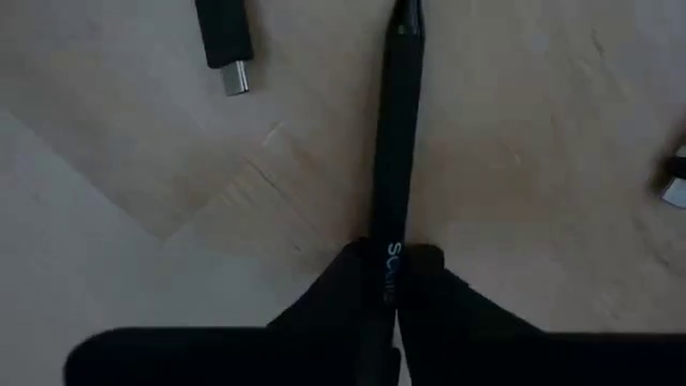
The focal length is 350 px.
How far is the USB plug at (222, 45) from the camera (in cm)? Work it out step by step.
Physical span: about 1.1 cm
Edges: (205, 49), (251, 40)
Span in pixels = sqrt((251 - 205)^2 + (49 - 40)^2) = 47 px
Depth = focal length * physical span / span in pixels = 350 * 1.1 / 47 = 8.2 cm
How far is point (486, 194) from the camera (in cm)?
9.2
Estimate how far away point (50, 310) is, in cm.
9.8
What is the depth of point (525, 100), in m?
0.085
